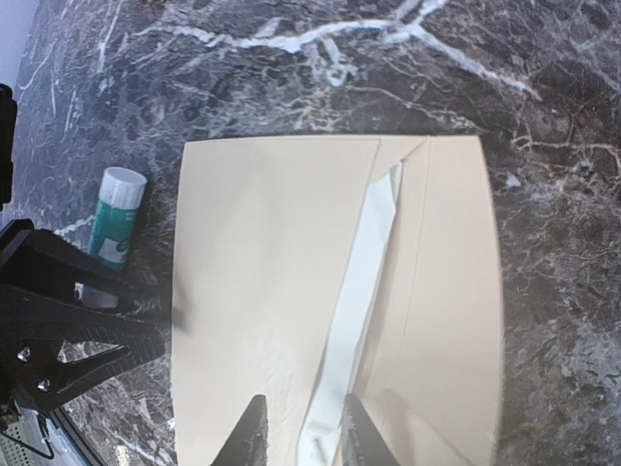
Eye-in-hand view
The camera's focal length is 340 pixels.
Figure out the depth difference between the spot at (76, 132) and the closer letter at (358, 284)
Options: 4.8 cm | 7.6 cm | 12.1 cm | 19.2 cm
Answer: 12.1 cm
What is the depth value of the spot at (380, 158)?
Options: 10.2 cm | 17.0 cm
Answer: 10.2 cm
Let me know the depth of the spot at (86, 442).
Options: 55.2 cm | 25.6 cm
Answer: 25.6 cm
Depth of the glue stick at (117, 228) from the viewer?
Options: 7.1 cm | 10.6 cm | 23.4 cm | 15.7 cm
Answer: 15.7 cm
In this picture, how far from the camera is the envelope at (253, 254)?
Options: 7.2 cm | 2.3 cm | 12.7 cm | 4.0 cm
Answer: 12.7 cm
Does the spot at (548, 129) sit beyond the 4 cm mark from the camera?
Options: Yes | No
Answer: Yes
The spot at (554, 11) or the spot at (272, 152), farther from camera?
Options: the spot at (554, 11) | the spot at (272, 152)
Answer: the spot at (272, 152)
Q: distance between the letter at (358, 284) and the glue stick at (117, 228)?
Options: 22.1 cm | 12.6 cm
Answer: 12.6 cm
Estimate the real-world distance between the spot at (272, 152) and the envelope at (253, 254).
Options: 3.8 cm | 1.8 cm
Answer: 3.8 cm
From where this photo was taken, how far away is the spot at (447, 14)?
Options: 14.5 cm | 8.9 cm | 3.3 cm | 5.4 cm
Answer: 8.9 cm
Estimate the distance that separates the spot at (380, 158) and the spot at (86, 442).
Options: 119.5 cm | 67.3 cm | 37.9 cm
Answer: 37.9 cm
